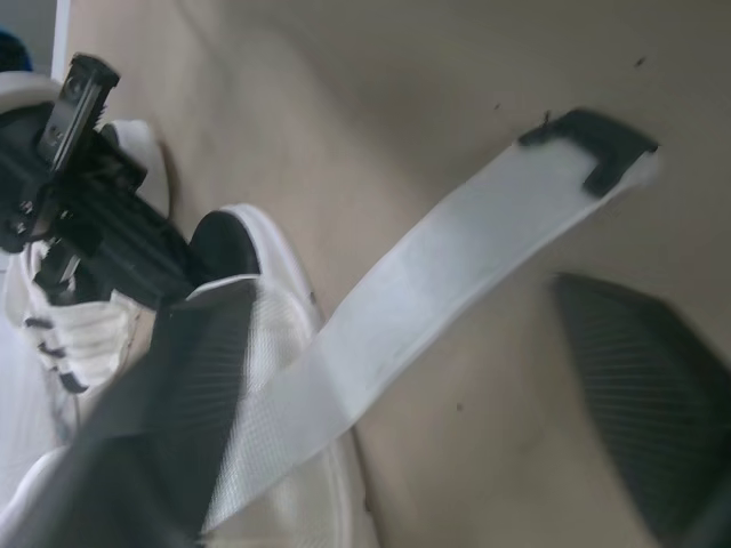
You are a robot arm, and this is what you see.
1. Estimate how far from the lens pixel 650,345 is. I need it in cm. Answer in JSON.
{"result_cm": 7.1}
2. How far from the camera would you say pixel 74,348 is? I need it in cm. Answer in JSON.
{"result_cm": 30.0}
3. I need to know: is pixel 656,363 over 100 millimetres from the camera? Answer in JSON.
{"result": false}
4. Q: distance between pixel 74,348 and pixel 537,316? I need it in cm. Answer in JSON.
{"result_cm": 31.0}
